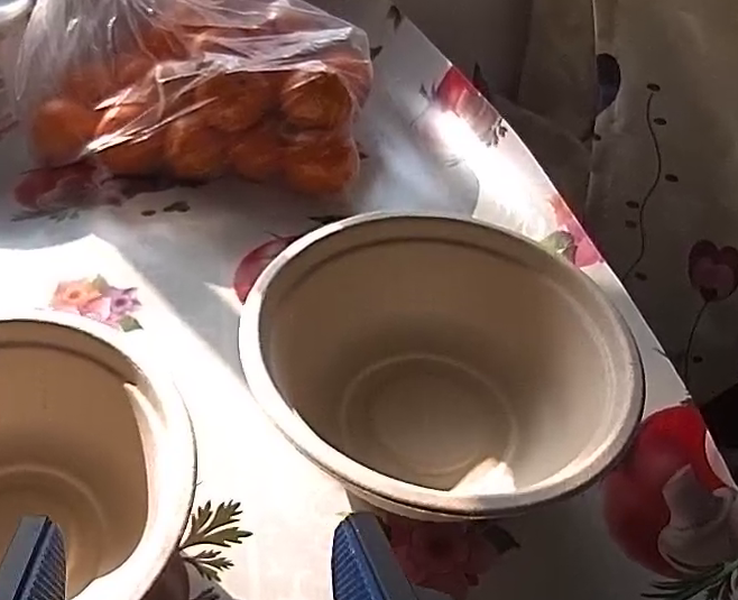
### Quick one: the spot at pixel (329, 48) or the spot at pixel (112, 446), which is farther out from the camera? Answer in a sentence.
The spot at pixel (329, 48) lies farther out.

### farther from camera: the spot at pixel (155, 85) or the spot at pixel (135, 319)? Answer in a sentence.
The spot at pixel (155, 85) is more distant.

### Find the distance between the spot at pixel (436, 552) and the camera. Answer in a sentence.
Its depth is about 217 millimetres.

